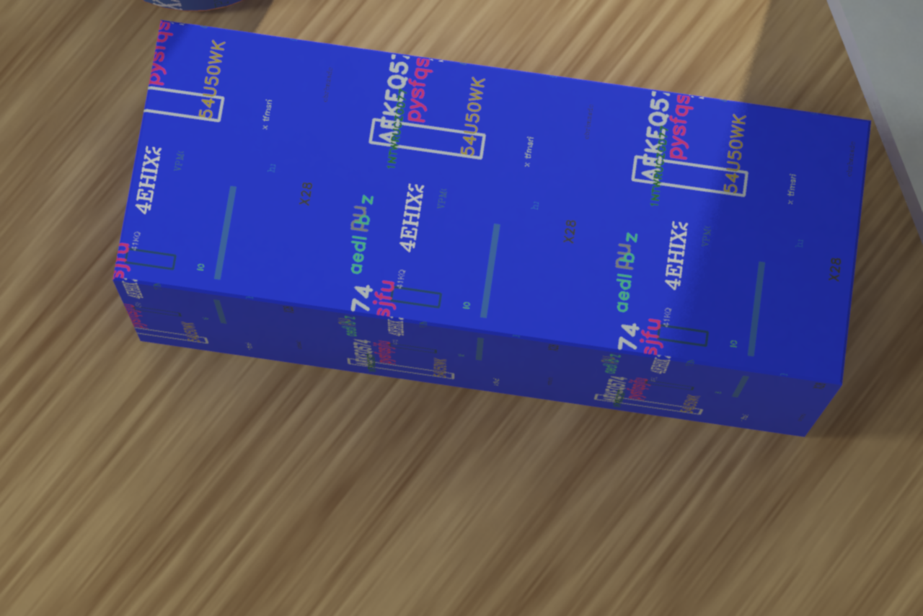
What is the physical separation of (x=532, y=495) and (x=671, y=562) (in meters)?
0.046

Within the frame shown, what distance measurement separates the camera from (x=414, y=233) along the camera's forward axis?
27.84 inches

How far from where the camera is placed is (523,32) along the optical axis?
0.800m

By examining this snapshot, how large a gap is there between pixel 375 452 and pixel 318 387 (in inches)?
1.04

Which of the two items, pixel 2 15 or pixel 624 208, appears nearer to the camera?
pixel 624 208

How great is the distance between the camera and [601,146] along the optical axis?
714mm

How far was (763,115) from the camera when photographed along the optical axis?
2.353ft

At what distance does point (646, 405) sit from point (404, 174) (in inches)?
4.23

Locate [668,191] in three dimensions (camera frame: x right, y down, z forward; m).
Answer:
(0.057, -0.032, 0.711)

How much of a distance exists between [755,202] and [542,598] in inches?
5.37

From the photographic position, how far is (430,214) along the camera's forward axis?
0.709 m

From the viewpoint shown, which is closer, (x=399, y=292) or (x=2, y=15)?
(x=399, y=292)

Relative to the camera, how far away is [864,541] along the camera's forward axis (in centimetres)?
76.1

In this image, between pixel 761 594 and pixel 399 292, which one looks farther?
pixel 761 594

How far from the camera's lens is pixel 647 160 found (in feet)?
2.340

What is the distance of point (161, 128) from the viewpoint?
0.714 metres

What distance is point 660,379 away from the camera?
2.372 ft

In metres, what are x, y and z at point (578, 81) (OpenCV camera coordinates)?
(0.033, -0.063, 0.719)

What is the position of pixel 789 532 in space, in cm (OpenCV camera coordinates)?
(9.7, 6.7, 76.2)

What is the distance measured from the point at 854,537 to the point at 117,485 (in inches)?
8.66

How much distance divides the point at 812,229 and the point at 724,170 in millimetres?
29
